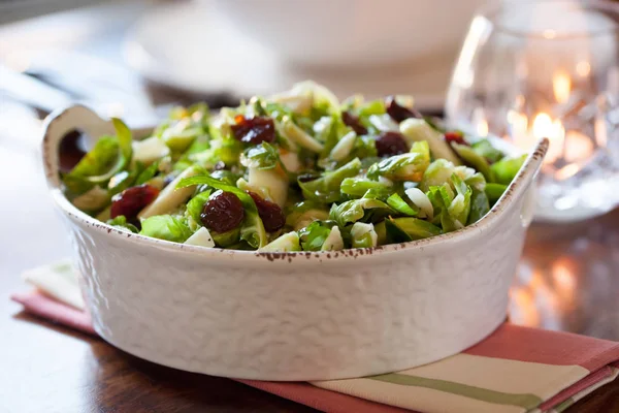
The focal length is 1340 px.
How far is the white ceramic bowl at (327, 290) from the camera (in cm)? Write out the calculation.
Edges: (44, 176), (533, 214)
Physical size ≈ 18.3 cm
Size in pixels = √((533 − 44)² + (214 − 176)²) = 490 px
Depth = focal length × physical size / size in pixels = 1340 × 18.3 / 490 = 50.0 cm
